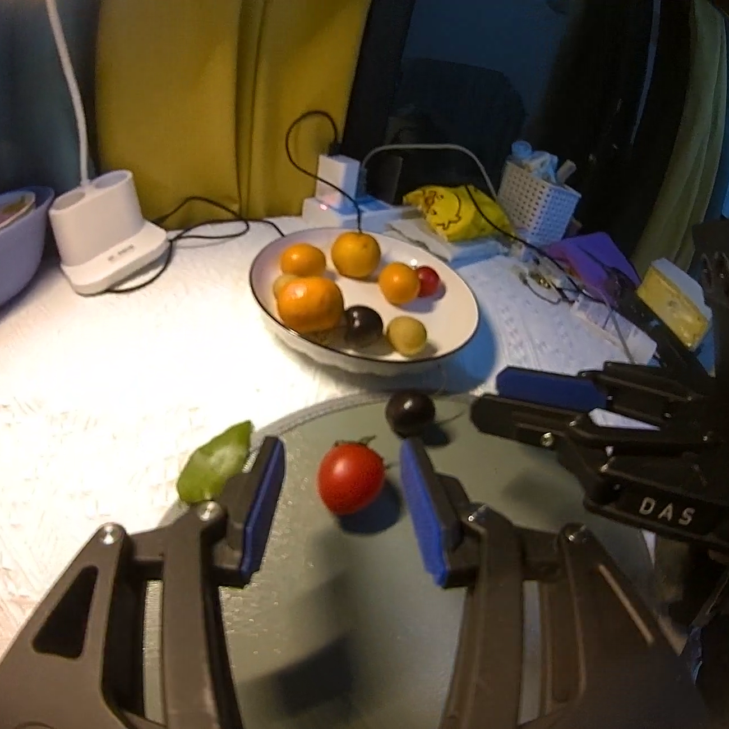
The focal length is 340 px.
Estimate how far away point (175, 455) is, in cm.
16.1
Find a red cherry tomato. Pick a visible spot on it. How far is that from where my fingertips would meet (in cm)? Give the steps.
Where the fingertips would meet: at (339, 451), depth ≈ 13.1 cm
Red cherry tomato: at (353, 471), depth ≈ 14.3 cm
Forward = object depth - fingertip depth = 14.3 - 13.1 = 1.2 cm
Right of the fingertips ≈ 0.6 cm
Down from the fingertips ≈ 1.3 cm
Straight-line distance = sqrt(forward^2 + right^2 + down^2) = sqrt(1.2^2 + 0.6^2 + 1.3^2) = 1.9 cm
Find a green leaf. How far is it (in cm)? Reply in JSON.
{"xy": [222, 456], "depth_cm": 16.4}
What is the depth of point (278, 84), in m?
0.26
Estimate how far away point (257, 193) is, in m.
0.35
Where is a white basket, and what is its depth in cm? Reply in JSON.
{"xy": [539, 208], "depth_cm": 38.8}
